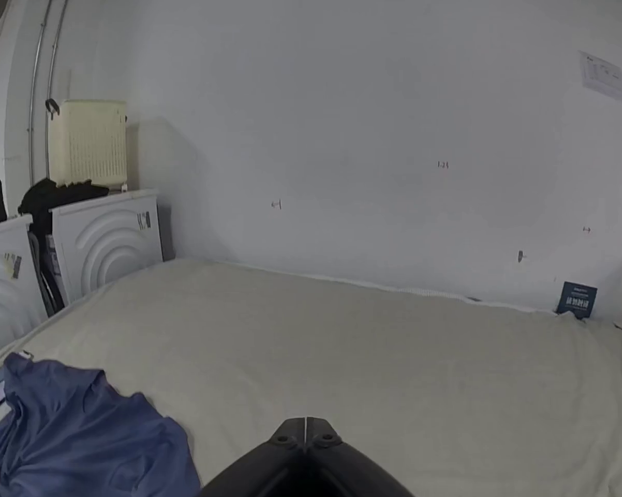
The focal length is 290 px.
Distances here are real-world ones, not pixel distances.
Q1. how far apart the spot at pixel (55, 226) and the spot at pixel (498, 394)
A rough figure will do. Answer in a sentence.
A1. The segment joining the spot at pixel (55, 226) and the spot at pixel (498, 394) has a length of 1394 millimeters.

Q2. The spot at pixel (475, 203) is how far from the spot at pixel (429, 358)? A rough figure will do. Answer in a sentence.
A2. Between the spot at pixel (429, 358) and the spot at pixel (475, 203), the distance is 644 millimeters.

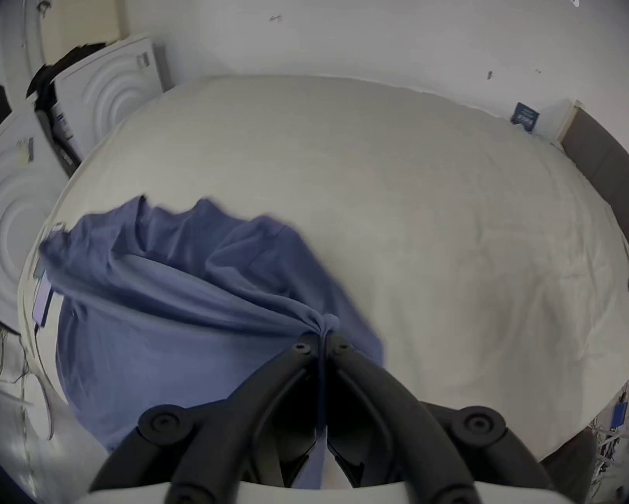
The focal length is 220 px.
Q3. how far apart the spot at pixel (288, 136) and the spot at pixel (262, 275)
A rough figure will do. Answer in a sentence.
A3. The segment joining the spot at pixel (288, 136) and the spot at pixel (262, 275) has a length of 271 millimeters.

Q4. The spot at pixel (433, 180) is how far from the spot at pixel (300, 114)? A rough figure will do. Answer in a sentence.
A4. Between the spot at pixel (300, 114) and the spot at pixel (433, 180), the distance is 300 millimeters.

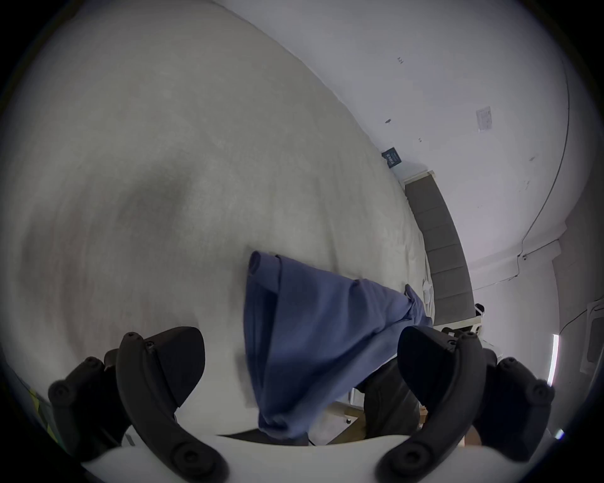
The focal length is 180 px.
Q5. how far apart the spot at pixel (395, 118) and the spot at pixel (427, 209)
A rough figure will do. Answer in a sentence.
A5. The segment joining the spot at pixel (395, 118) and the spot at pixel (427, 209) has a length of 676 millimeters.

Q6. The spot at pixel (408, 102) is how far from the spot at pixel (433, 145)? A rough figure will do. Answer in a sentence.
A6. Between the spot at pixel (433, 145) and the spot at pixel (408, 102), the distance is 445 millimeters.

